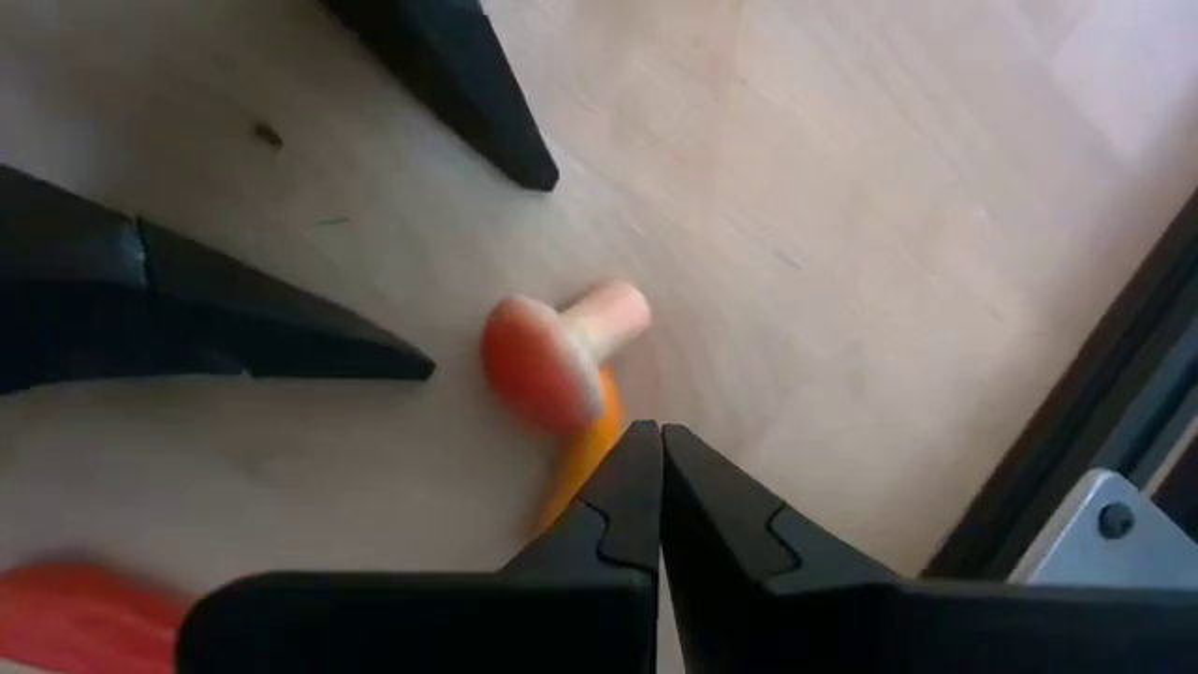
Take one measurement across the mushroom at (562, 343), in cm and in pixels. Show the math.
True size ≈ 2.6 cm
Endpoints: (493, 309), (600, 363)
Size in pixels = √((600 - 493)² + (363 - 309)²) = 120 px
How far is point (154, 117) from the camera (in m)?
0.111
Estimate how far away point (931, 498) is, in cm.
16.6
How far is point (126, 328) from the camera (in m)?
0.084
